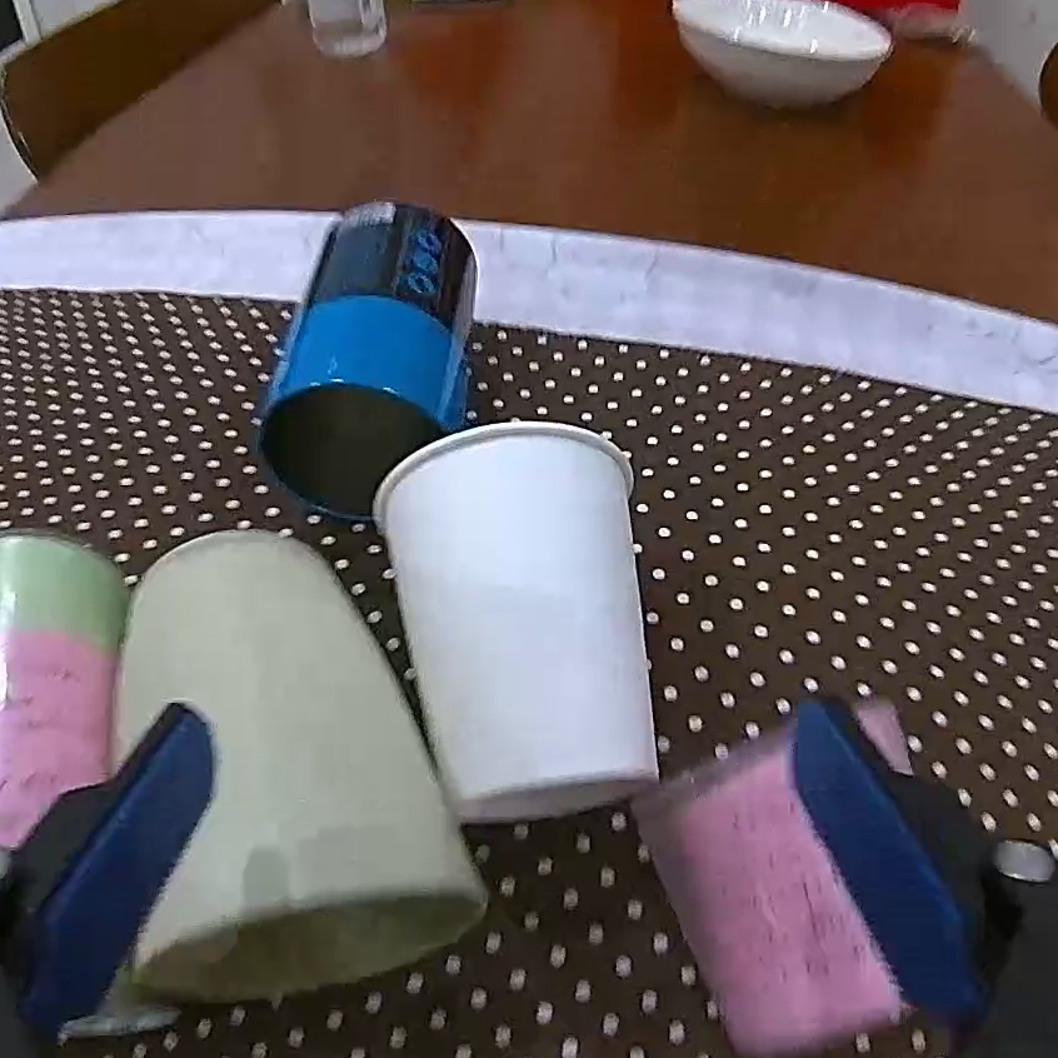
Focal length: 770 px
- Suppose someone at the camera is told the pink cup at x=762, y=912 is leftward of the beige cup at x=287, y=762. Were they told the truth?
- No.
- Suppose a hand passes sideways just in front of the lens, blocking the white cup at x=524, y=624 later than the beige cup at x=287, y=762. From which side, right or left, did it enter?
- Left.
- To keep the blue cup at x=374, y=355 from colliding with the pink cup at x=762, y=912, which sideways direction in the image should it not be moved, right or left?
- Right.
- Scanning upward from the bottom edge of the image, which of the pink cup at x=762, y=912 or the green-pink cup at x=24, y=687 do you hit first?
- The pink cup.
- If the white cup at x=524, y=624 should be pushed away from the green-pink cup at x=24, y=687, do the fingers go on its left or right side in the camera image?
- Left.
- If the blue cup at x=374, y=355 slides left in the image, does the sideways gap between it and the green-pink cup at x=24, y=687 get smaller?
- Yes.
